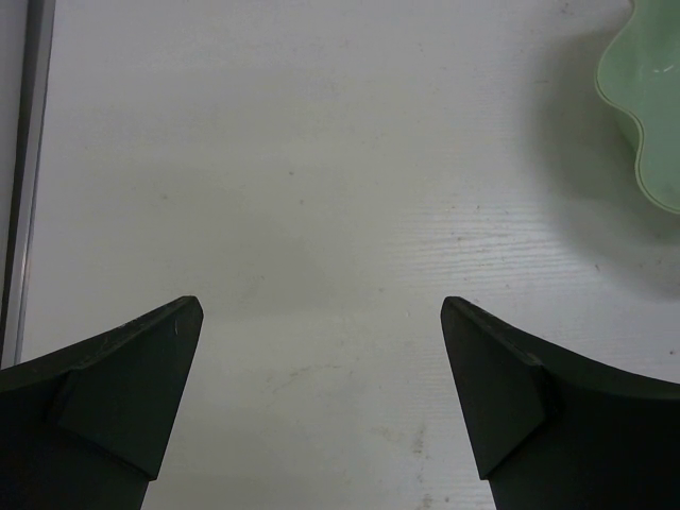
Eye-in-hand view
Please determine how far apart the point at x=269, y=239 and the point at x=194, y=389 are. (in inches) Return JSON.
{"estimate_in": 4.6}

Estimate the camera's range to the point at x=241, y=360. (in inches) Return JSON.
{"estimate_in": 11.3}

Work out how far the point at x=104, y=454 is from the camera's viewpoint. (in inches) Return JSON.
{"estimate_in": 3.6}

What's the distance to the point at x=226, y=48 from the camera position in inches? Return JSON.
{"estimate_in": 12.9}

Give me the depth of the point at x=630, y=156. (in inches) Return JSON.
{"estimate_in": 11.8}

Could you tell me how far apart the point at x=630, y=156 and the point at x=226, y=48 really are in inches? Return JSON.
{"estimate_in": 12.5}

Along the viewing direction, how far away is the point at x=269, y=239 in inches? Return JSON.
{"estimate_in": 11.8}

